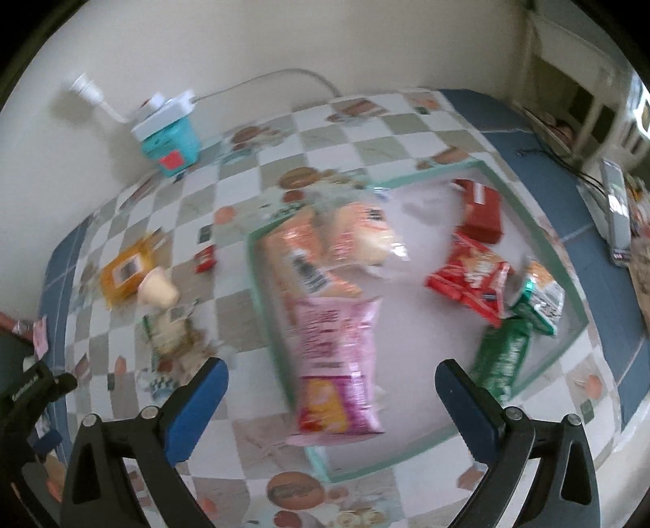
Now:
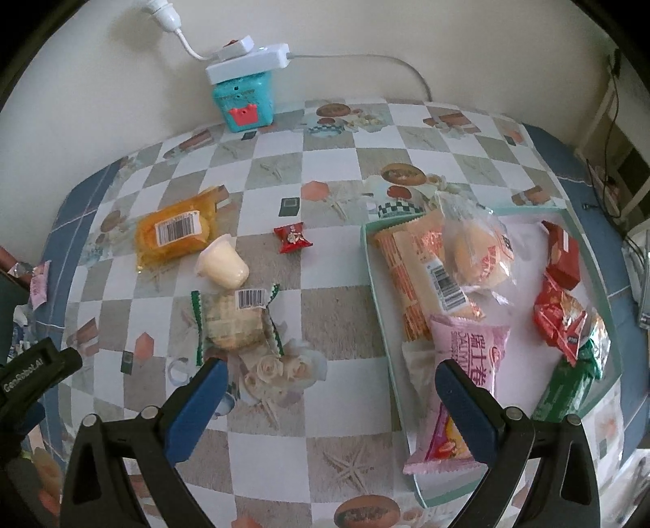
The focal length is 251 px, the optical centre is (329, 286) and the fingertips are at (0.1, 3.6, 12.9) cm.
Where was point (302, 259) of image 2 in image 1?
[216, 274]
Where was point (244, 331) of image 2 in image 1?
[174, 339]
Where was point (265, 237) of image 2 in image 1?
[190, 263]
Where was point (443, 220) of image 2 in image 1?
[313, 212]
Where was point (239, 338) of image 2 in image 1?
[172, 344]
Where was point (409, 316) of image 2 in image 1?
[286, 304]
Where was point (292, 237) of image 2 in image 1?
[202, 259]
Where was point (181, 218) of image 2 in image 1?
[129, 261]
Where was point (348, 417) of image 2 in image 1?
[258, 399]
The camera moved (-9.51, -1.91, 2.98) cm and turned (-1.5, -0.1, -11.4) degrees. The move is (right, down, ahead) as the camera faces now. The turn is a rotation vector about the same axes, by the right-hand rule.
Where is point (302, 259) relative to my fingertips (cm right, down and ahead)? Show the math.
Same point in image 1: (216, 274)
Lens distortion: too large to triangulate
Depth by eye ~ 22.4 cm
Right of the camera = (x - centre x) * depth / focal length = (302 - 329) * 22.4 / 251 = -2.4 cm
Down from the camera = (y - centre y) * depth / focal length = (259 - 286) * 22.4 / 251 = -2.4 cm
Offset = (right, down, depth) - fingertips = (-2.4, -2.4, 22.4) - (0.1, 3.6, 12.9) = (-2.5, -6.0, 9.5) cm
Between the fingers? no
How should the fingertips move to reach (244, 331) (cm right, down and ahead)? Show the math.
Same point in image 1: (174, 339)
Lens distortion: too large to triangulate
Depth by eye ~ 18.2 cm
Right of the camera ~ -6.5 cm
Down from the camera ~ 3.5 cm
Offset = (right, down, depth) - fingertips = (-6.5, 3.5, 18.2) - (0.1, 3.6, 12.9) = (-6.6, -0.1, 5.3) cm
Between the fingers? no
